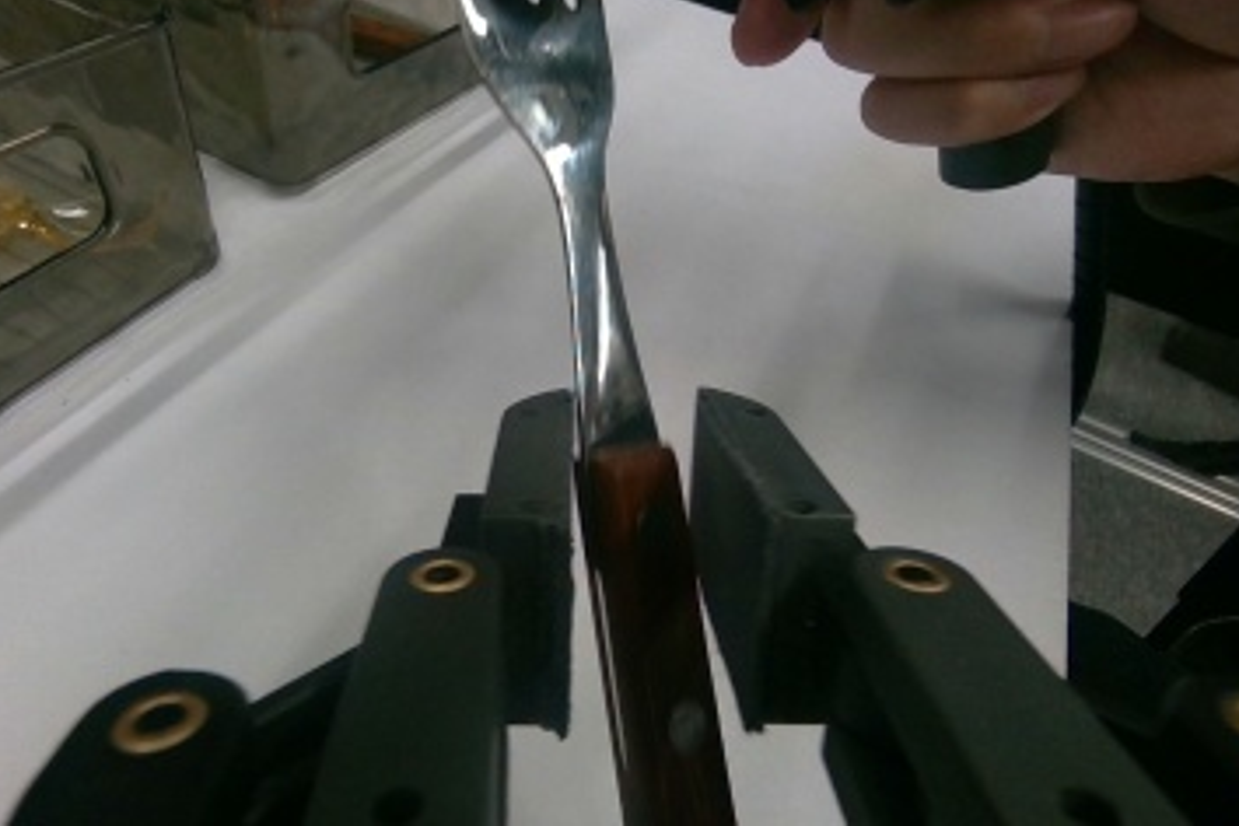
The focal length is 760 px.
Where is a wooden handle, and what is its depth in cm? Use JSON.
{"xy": [638, 547], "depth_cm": 8.7}
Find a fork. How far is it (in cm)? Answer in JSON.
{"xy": [533, 40], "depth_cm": 11.8}
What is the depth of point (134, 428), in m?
0.20
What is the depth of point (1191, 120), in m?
0.17
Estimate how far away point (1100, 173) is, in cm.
18.7
